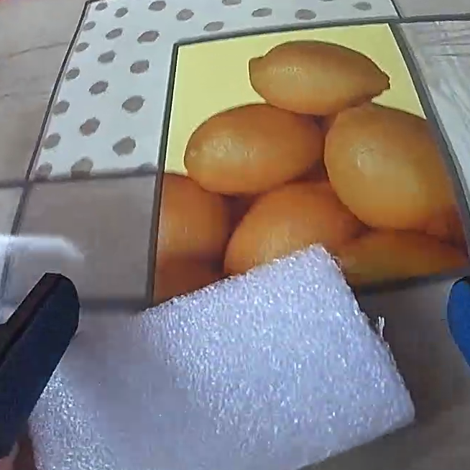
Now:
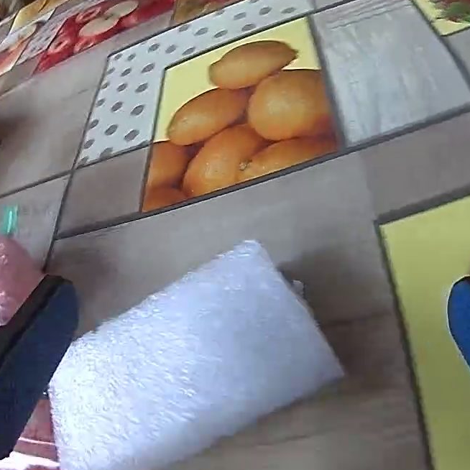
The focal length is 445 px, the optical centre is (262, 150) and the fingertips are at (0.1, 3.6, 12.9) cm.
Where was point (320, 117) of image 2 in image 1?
[441, 205]
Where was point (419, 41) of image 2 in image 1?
out of view
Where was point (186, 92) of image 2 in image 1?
[214, 96]
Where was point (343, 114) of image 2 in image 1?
out of view
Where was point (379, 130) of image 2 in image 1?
out of view
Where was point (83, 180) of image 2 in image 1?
[46, 206]
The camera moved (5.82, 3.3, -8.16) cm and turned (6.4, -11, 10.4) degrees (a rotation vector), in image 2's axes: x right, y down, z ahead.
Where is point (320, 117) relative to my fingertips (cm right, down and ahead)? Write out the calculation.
Match in image 1: (441, 205)
Lens distortion: noticeable, but triangulation still works here
With the camera's turn undone = (441, 205) rotated by (-6.4, 11, -10.4) degrees = (567, 219)
Parallax in x = 567 - 320 = 247 px
Pixels from centre = 567 - 262 = 305 px
Depth = (focal length * move right - pixels from centre * move ahead) / parallax = (445 * 5.82 - 305 * (-8.16)) / 247 = (2589.9 - (-2488.8)) / 247 = 5078.7 / 247 = 20.6 cm
Right of the camera = (x - centre x) * depth / focal length = (320 - 262) * 20.6 / 445 = 2.7 cm
Down from the camera = (y - centre y) * depth / focal length = (117 - 150) * 20.6 / 445 = -1.5 cm
From the fingertips = (right, down, depth) - fingertips = (2.7, -1.5, 20.6) - (0.1, 3.6, 12.9) = (2.6, -5.1, 7.7) cm
Is that point where the fingertips would close? no
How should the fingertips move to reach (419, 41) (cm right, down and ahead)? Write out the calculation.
Match in image 1: out of view, so can't triangulate
Estimated depth: about 20.5 cm
Right of the camera: about 7.7 cm
Down from the camera: about -5.4 cm
From the fingertips = (right, down, depth) - fingertips = (7.7, -5.4, 20.5) - (0.1, 3.6, 12.9) = (7.6, -9.0, 7.6) cm
Is that point where the fingertips would close? no
